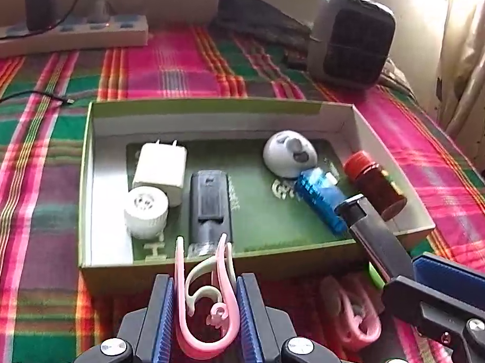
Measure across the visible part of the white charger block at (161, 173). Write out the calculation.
Actual size ~ 3.2 cm
Opposite edges: (135, 170), (184, 176)
Apparent size = sqrt((184 - 135)**2 + (176 - 170)**2) = 49 px
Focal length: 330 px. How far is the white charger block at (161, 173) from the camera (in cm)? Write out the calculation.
Depth = focal length * actual size / apparent size = 330 * 3.2 / 49 = 21.6 cm
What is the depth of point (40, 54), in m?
0.367
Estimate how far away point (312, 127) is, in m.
0.295
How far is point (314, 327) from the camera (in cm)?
17.5
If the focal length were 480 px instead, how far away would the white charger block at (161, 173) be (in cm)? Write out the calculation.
Depth = focal length * actual size / apparent size = 480 * 3.2 / 49 = 31.3 cm
